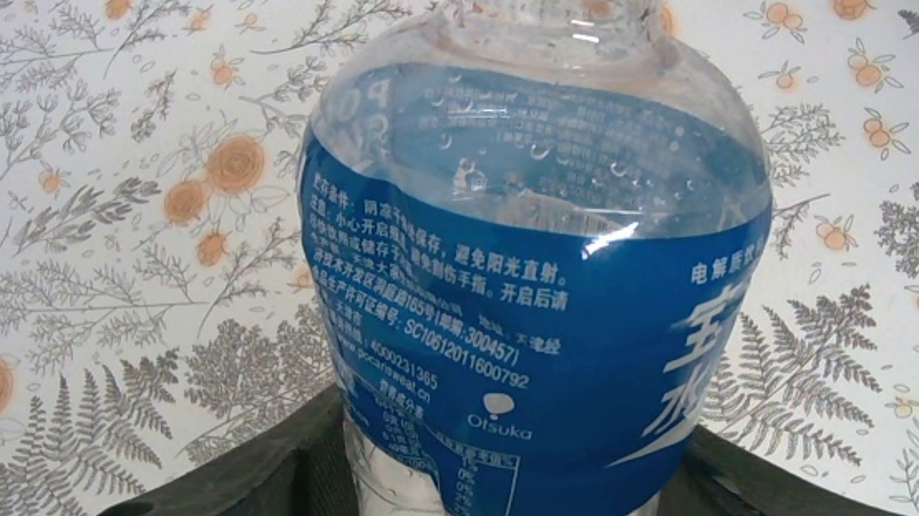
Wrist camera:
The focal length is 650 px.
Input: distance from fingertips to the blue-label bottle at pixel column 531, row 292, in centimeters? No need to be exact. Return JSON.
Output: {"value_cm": 8}
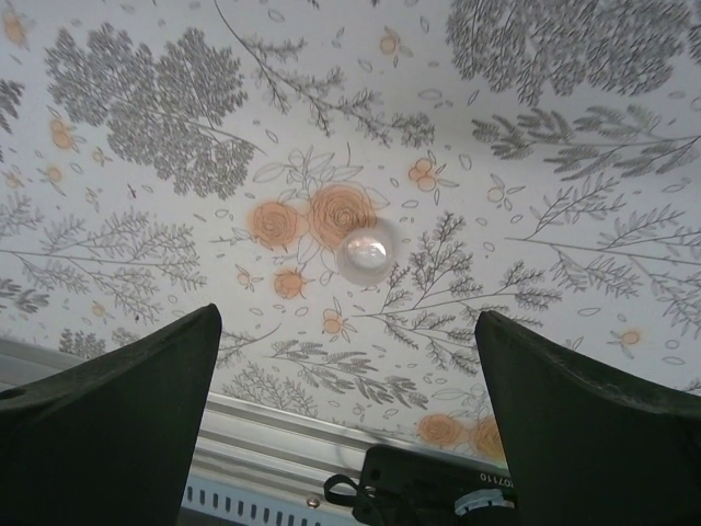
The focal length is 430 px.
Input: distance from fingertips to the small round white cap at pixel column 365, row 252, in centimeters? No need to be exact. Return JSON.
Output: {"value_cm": 11}
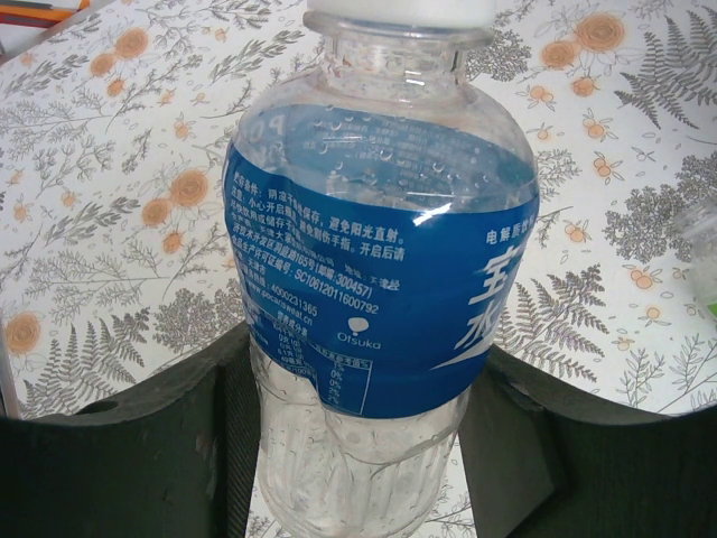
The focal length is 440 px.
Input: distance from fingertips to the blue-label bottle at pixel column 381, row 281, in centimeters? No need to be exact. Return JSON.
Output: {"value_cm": 8}
